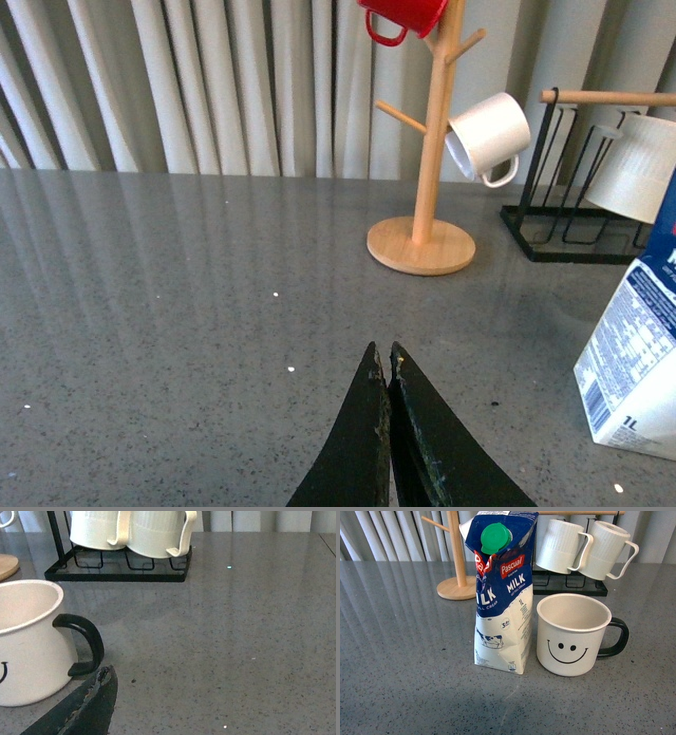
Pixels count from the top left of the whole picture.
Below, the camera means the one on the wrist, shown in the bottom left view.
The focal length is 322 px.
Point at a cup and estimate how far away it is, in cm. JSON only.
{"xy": [9, 640], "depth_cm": 24.8}
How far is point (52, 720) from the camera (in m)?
0.074
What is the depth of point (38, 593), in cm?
31.8
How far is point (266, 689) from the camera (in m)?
0.304
